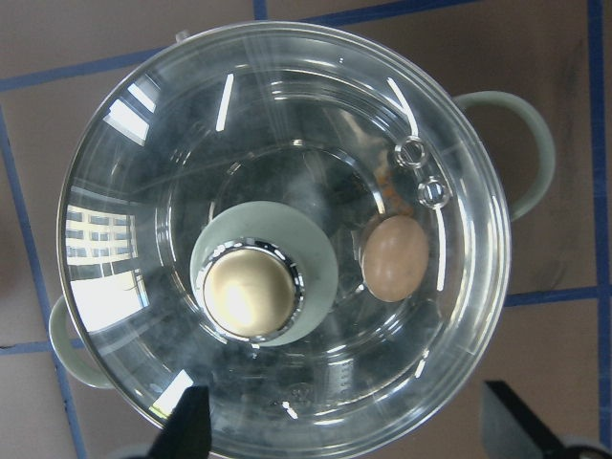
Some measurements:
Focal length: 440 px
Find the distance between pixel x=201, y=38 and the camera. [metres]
Around 0.223 metres
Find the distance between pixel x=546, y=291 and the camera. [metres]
Around 0.356 metres
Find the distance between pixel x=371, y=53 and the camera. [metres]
Around 0.216 metres
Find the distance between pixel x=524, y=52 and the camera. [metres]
Around 0.327 metres
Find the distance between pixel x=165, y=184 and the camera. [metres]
Around 0.283 metres
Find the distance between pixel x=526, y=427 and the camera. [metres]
Around 0.114 metres
